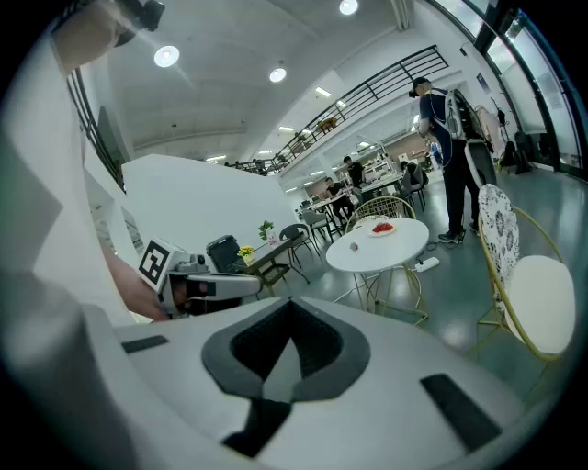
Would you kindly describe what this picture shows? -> A wide-angle view from a gripper shows a bright, spacious indoor area with tables, chairs, a few people and an upper level with a dark railing.
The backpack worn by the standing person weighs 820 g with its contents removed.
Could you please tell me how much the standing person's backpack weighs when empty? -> The backpack weighs 820 g when empty.
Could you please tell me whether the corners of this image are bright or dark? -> The corners of the image are dark.
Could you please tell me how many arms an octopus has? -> An octopus has eight arms.
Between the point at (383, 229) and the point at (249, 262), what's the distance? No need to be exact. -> 1.3 m.
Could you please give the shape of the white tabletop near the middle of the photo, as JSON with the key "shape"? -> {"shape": "round"}
